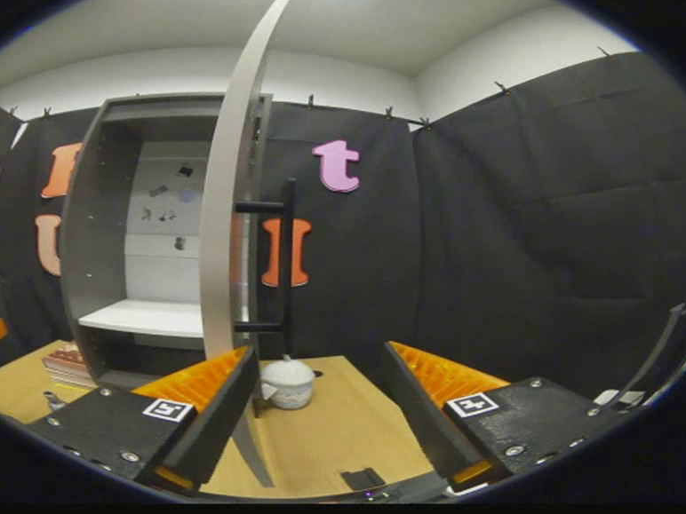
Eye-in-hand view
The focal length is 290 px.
Q: Quick one: depth of the point at (135, 338)?
A: ~70.9 cm.
Q: In this photo, does the point at (540, 185) lie less than 130 cm from the point the shot was taken from? Answer yes or no.
A: Yes.
Q: Is the point at (299, 114) farther from the camera than the point at (331, 98), or is it the other way around?
A: The point at (331, 98).
Q: How far off is the point at (157, 75) from whoever took this picture?
A: ~113.7 cm.
Q: Give the 3D distance separating the point at (299, 114) and the point at (424, 304).
A: ~107.2 cm.
Q: Estimate the camera's range to the point at (327, 182).
A: ~107.3 cm.
Q: The point at (424, 304) is less than 200 cm from camera, true? Answer yes or no.
A: Yes.
